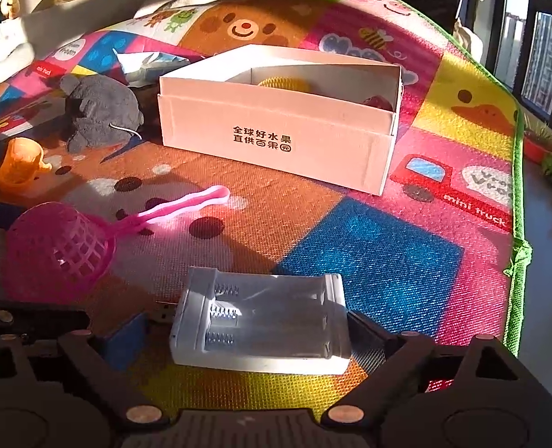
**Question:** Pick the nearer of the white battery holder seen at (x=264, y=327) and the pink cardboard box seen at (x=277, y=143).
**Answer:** white battery holder

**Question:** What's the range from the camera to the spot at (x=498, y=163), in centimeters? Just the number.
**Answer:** 32.1

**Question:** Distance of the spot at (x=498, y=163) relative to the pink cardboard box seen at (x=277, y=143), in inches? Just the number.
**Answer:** 10.1

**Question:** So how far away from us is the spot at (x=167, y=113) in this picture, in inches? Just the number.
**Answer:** 10.9

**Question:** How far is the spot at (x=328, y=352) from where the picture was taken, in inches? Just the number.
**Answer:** 4.8

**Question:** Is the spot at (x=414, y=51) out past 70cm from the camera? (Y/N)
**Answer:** N

